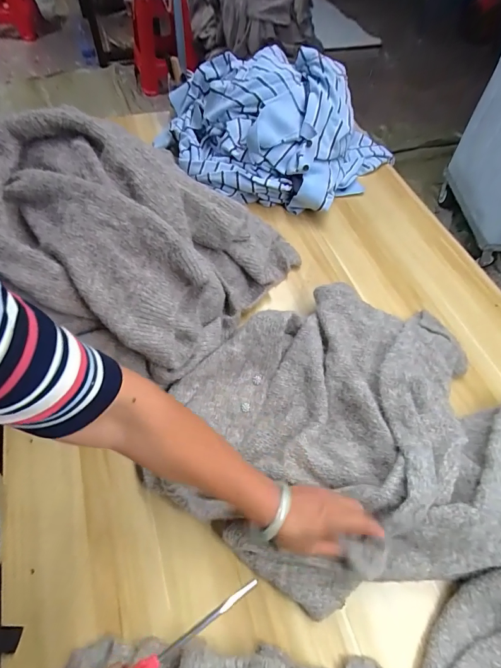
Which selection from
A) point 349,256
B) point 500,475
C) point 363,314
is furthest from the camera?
point 349,256

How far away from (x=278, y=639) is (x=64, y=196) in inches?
26.71

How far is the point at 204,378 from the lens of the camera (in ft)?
1.940

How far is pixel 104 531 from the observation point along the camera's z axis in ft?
1.662

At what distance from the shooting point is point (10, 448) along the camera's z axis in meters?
0.549

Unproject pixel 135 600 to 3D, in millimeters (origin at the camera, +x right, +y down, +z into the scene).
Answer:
(-152, 353, 470)

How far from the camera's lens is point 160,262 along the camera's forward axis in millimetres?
557

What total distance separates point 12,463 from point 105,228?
1.253ft

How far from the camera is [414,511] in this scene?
1.398 feet

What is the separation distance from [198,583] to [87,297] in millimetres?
424

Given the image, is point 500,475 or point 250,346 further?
point 250,346

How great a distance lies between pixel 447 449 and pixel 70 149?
702 mm

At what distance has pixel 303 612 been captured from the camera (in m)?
0.474

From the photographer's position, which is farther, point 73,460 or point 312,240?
point 312,240

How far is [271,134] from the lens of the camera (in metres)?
0.800

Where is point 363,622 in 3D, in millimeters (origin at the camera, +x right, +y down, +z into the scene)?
(153, 391, 482)

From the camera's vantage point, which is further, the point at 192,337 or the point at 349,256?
the point at 349,256

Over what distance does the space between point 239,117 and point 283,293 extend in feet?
1.411

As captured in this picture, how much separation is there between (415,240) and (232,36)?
1755 mm

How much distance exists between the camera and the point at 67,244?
515 millimetres

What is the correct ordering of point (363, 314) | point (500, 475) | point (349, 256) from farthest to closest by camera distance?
point (349, 256) > point (363, 314) > point (500, 475)

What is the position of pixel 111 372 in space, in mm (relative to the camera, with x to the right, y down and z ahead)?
(-127, 36, 326)

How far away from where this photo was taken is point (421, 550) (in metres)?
0.452
